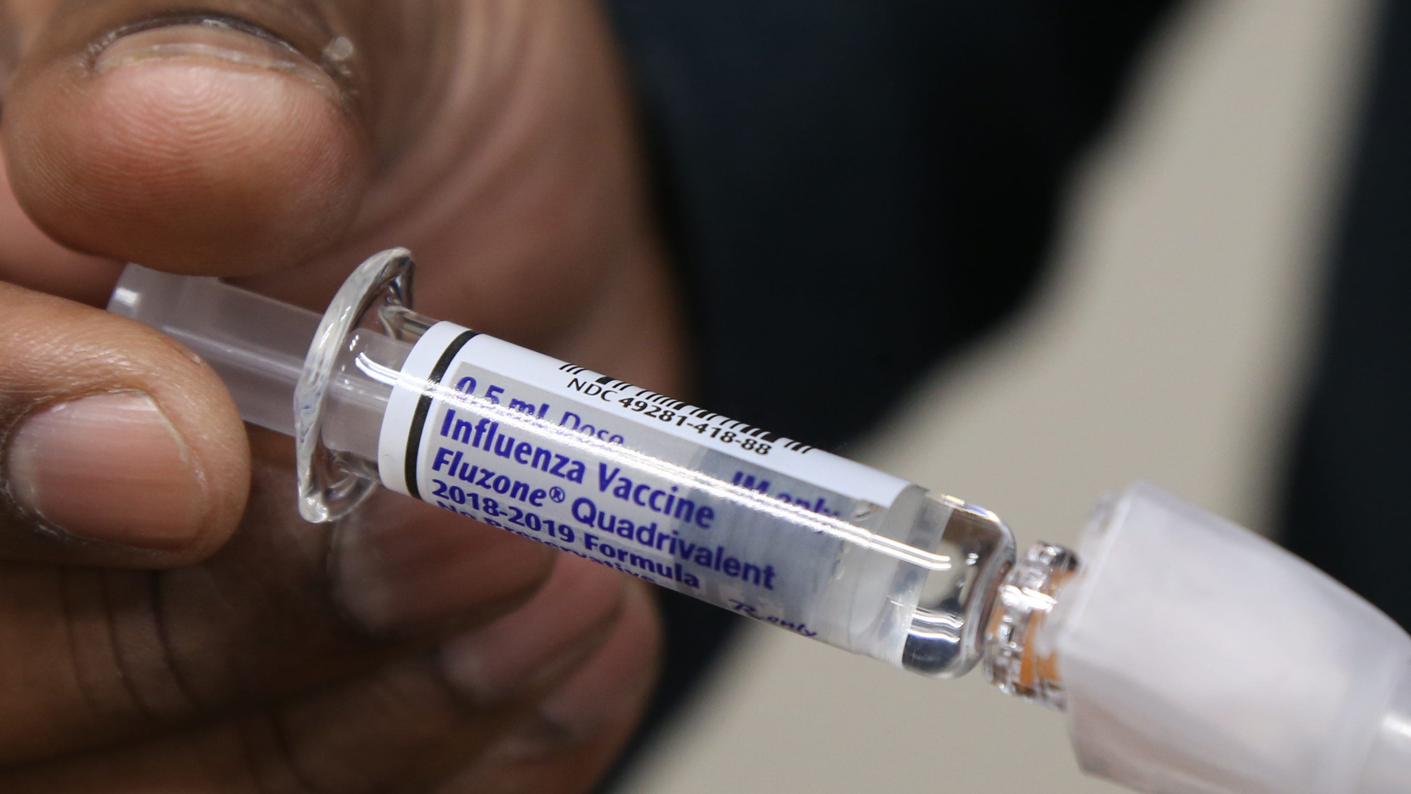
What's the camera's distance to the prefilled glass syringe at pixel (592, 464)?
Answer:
141mm
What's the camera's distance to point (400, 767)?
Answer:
172mm
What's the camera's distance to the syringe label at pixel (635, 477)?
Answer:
141mm
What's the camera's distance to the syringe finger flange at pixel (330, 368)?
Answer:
144mm
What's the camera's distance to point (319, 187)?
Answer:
149mm
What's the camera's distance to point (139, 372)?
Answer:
142mm
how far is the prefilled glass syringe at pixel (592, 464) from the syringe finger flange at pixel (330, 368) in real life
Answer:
18mm
